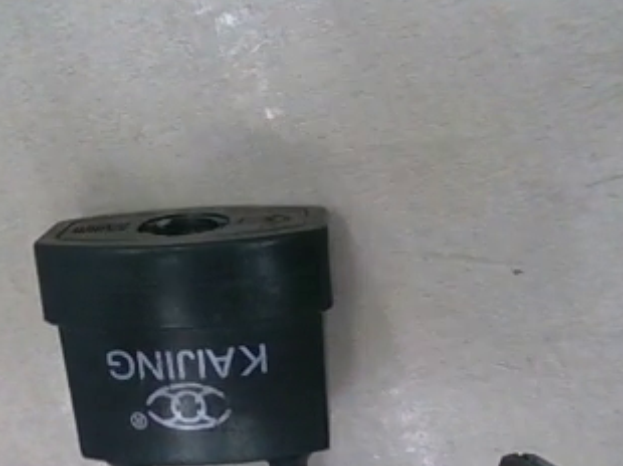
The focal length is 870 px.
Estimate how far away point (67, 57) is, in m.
0.176
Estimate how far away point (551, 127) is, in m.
0.173
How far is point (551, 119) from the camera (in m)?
0.173
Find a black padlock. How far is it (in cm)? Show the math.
Location: (189, 292)
Edges: (76, 412), (326, 394)
Span in pixels = sqrt((326 - 76)^2 + (412 - 394)^2) = 251 px
Physical span: about 5.0 cm
Depth = focal length * physical span / span in pixels = 870 * 5.0 / 251 = 17.3 cm
